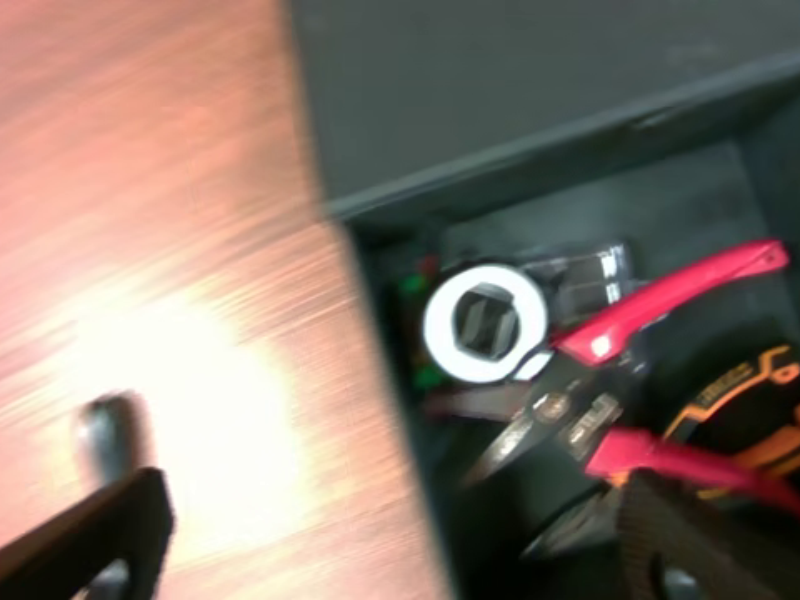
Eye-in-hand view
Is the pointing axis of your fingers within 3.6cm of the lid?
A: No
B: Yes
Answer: A: No
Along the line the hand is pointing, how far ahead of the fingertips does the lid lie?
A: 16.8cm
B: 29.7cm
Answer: A: 16.8cm
